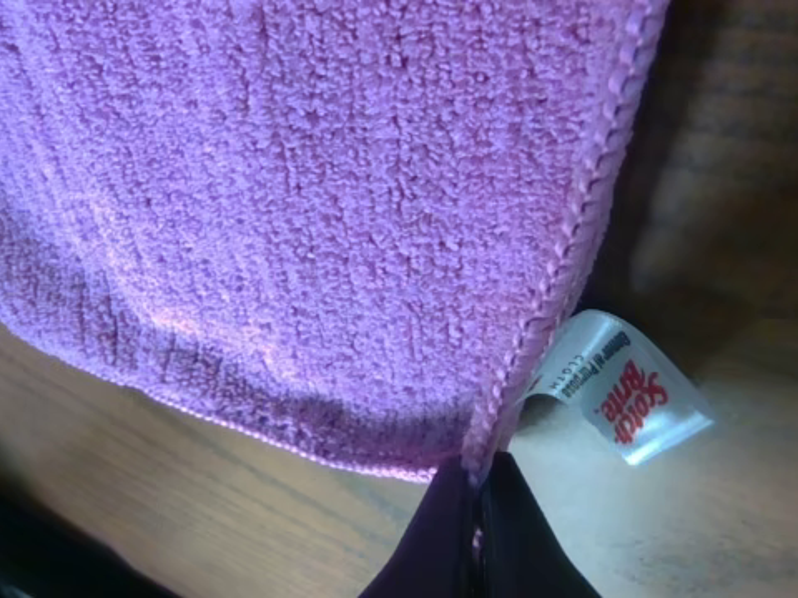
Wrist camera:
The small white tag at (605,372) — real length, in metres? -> 0.027
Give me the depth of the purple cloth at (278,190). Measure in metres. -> 0.102
